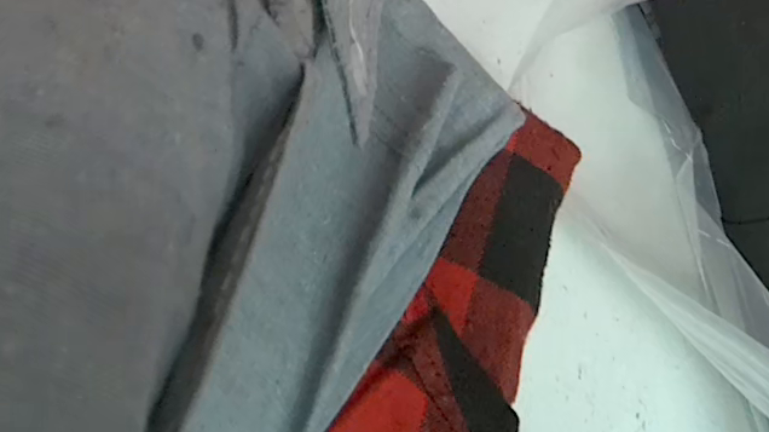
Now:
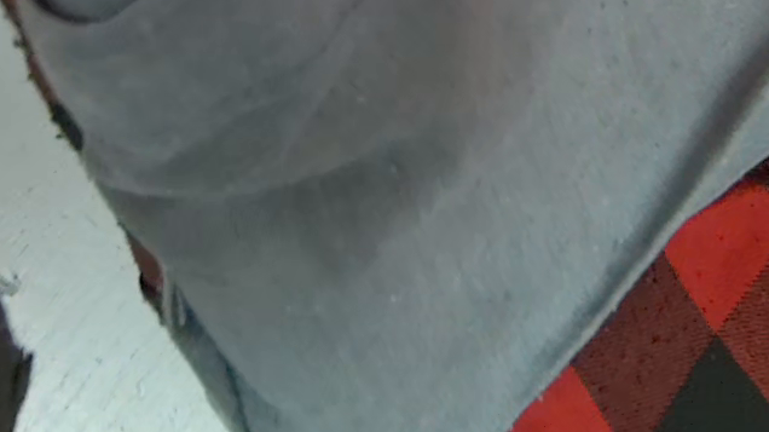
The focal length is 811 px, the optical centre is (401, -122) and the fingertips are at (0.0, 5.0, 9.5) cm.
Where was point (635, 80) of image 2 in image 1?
[250, 334]
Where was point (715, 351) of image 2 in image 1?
out of view
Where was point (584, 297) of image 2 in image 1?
out of view
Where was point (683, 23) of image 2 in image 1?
[283, 260]
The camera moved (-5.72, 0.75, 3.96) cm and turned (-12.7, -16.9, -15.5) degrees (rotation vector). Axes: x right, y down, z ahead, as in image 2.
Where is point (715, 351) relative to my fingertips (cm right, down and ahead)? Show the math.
Match in image 1: out of view, so can't triangulate
Depth: about 20.7 cm
Right of the camera: about 8.0 cm
Down from the camera: about 11.3 cm
From the fingertips = (right, down, depth) - fingertips = (8.0, 11.3, 20.7) - (0.0, 5.0, 9.5) = (8.0, 6.3, 11.2) cm
Between the fingers? no
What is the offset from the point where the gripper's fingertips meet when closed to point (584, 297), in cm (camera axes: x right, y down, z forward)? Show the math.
Match in image 1: out of view, so can't triangulate
Depth: about 17.0 cm
Right of the camera: about 3.8 cm
Down from the camera: about 8.2 cm
From the fingertips = (right, down, depth) - fingertips = (3.8, 8.2, 17.0) - (0.0, 5.0, 9.5) = (3.8, 3.2, 7.5) cm
Between the fingers? no
